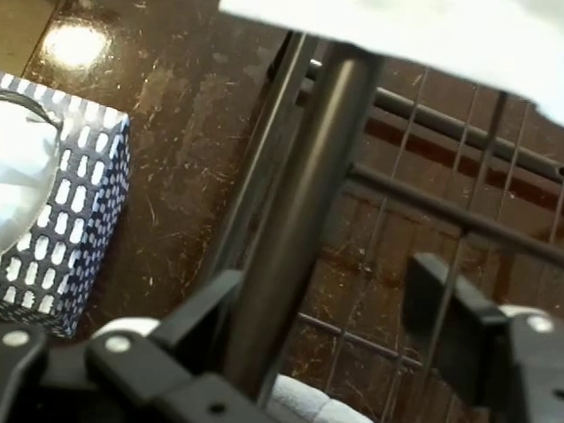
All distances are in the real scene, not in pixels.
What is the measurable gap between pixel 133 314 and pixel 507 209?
11.43 inches

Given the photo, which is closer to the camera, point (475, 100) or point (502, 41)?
point (502, 41)

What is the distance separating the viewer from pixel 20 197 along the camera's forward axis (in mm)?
306

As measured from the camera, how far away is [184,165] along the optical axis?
46.7 cm

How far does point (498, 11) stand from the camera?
14.7cm

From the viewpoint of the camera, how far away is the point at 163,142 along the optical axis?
18.44 inches

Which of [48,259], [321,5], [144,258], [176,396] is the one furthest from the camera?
[144,258]

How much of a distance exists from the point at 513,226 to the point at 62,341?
1.112 feet

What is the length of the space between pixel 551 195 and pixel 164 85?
30.6 centimetres

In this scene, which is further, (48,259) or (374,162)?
(374,162)

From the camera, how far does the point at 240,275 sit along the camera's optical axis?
14.5cm

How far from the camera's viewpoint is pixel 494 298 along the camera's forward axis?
19.69 inches

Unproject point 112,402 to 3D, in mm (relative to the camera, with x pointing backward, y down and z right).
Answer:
(-107, 32, -29)

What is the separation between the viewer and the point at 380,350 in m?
0.46

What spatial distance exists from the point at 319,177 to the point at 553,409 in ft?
0.22

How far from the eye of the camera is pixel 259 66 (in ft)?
1.65

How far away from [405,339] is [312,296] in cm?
7.2

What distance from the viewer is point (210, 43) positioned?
0.50m

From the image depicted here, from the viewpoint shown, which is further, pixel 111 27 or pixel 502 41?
pixel 111 27

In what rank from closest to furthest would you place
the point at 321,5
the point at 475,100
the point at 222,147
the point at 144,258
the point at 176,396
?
1. the point at 176,396
2. the point at 321,5
3. the point at 144,258
4. the point at 222,147
5. the point at 475,100

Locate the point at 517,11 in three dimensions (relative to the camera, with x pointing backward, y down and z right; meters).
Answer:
(-0.148, -0.044, 0.051)

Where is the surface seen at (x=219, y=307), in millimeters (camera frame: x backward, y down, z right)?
(-136, 20, -13)

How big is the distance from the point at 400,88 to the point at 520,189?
119mm
